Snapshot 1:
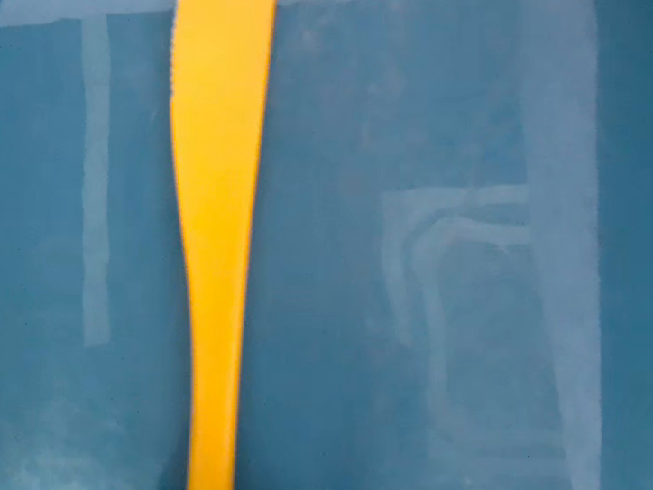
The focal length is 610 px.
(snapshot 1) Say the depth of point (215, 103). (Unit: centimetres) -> ~8.0 cm
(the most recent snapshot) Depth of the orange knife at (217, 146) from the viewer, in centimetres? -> ~8.1 cm
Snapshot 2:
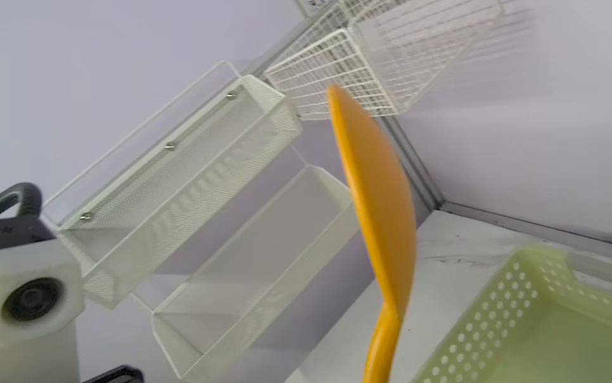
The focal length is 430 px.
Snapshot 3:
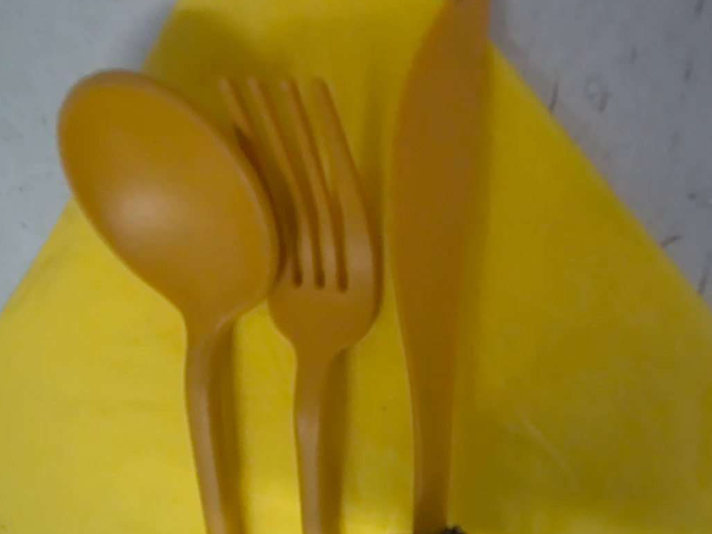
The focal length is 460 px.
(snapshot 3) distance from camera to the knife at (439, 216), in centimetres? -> ~7.9 cm
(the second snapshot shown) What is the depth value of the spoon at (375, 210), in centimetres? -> ~7.9 cm
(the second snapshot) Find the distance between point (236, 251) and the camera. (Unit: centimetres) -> ~70.4 cm
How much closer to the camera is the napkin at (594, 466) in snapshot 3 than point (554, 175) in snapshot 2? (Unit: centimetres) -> 43.6 cm
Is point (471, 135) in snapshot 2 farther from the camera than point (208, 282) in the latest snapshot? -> yes
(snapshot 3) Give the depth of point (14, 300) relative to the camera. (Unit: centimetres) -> ~12.6 cm
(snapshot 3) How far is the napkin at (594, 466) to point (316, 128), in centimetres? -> ~7.9 cm
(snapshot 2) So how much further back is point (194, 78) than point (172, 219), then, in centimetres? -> ~12.1 cm
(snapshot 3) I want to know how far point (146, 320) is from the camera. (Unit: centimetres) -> ~11.1 cm
